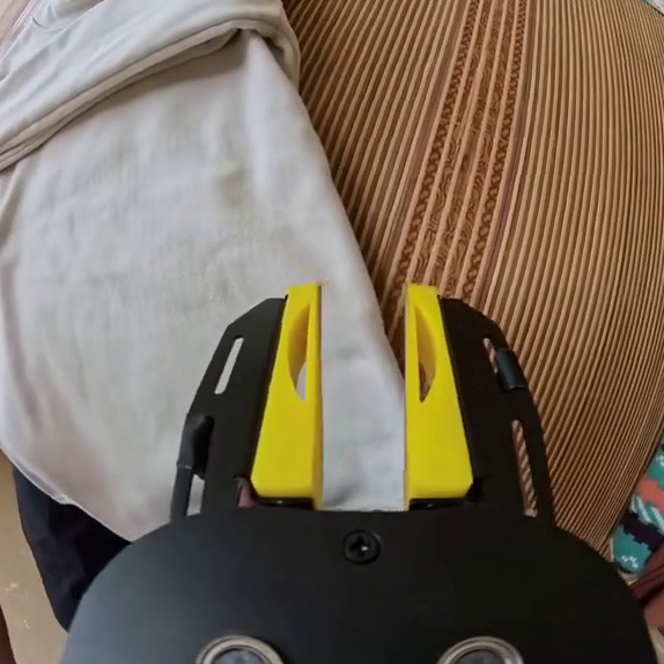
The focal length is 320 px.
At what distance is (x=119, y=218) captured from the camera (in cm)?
24.0

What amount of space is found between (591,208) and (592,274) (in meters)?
0.064

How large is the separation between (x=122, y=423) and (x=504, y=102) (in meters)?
0.461

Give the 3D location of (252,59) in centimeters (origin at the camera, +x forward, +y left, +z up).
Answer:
(20.9, 7.3, 22.8)

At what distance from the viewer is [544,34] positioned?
0.209 meters

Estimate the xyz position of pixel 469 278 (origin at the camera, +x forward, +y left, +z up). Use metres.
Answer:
(0.248, -0.113, 0.043)

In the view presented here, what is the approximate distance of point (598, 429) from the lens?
25.0 cm

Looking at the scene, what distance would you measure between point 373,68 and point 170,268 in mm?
252

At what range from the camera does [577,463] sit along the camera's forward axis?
0.253 m

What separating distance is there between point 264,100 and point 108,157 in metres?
0.156

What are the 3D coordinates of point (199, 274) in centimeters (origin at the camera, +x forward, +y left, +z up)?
(23.7, 10.4, 4.3)

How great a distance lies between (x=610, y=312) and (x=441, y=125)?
239mm

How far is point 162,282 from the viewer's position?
24.0 centimetres

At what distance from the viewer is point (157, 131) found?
22.7cm

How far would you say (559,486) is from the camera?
0.254m

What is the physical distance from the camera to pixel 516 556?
0.043 m

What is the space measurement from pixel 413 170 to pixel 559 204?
14.1 cm

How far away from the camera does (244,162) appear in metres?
0.226
